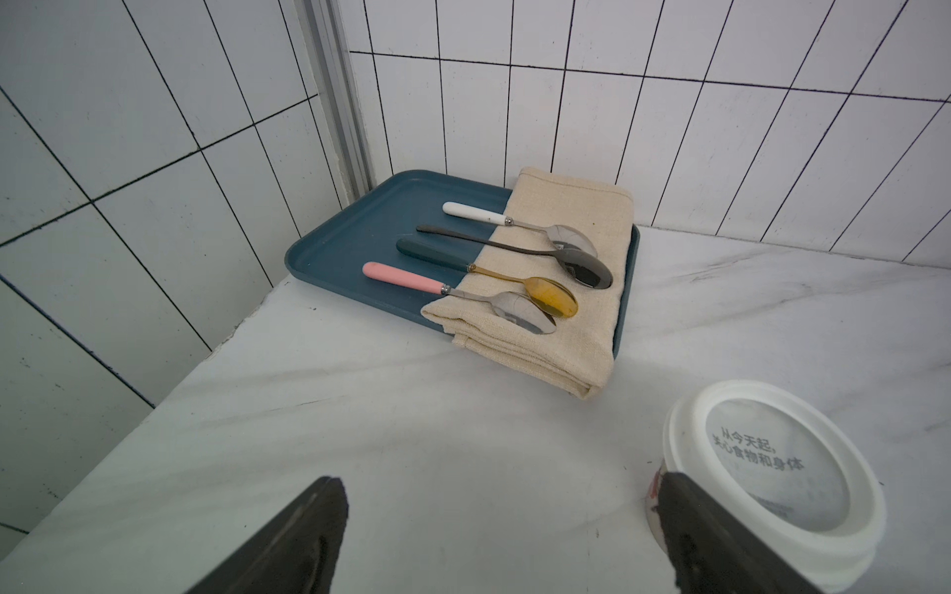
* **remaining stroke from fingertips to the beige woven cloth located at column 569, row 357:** 11.1 cm.
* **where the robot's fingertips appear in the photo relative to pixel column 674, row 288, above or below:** Below.
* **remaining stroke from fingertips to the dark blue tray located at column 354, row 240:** 27.3 cm.
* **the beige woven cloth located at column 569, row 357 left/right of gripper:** Right.
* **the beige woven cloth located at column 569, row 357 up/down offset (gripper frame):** 3.9 cm down.
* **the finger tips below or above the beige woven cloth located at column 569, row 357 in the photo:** Below.
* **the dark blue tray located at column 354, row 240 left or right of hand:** Left.
